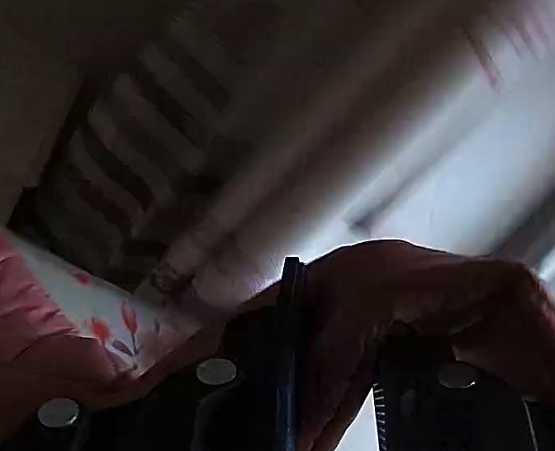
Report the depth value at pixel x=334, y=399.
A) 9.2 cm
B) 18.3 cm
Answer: A)
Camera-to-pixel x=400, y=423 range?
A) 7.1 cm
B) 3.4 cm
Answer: A)
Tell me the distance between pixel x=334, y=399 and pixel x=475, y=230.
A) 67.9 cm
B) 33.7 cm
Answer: A)
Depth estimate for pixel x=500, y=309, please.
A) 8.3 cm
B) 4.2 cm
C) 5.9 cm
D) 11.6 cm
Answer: A)
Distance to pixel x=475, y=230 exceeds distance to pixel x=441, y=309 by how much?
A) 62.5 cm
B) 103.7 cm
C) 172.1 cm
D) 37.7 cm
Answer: A)
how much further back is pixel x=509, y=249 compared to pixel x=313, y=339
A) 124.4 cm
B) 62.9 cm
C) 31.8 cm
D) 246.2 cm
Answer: B)
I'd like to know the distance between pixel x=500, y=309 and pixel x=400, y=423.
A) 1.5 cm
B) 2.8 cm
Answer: B)
